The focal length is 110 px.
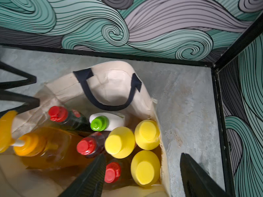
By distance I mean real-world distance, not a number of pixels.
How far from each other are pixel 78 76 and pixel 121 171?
7.99 inches

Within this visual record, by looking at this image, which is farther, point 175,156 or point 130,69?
point 175,156

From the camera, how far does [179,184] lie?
13.69 inches

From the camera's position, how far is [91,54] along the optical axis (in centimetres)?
55.3

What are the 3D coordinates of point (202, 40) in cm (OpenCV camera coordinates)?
(28.4, -21.5, 41.7)

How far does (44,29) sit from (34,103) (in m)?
0.440

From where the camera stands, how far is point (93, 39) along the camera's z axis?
0.513m

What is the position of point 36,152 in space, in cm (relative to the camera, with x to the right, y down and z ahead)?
(-16.2, 8.5, 20.5)

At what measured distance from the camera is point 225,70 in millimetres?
441

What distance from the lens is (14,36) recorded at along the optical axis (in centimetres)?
56.9

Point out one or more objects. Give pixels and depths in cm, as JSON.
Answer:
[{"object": "shopping bag", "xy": [114, 83], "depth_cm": 32.0}, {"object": "dish soap bottles", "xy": [119, 142], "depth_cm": 17.4}]

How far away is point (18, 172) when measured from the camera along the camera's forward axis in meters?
0.205

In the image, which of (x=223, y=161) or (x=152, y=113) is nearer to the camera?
(x=152, y=113)

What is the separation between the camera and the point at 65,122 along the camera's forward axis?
0.258m

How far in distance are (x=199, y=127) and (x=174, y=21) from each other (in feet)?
1.220

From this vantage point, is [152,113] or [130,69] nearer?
[152,113]

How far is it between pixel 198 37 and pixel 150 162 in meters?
0.457

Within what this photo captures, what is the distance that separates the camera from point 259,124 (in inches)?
11.55
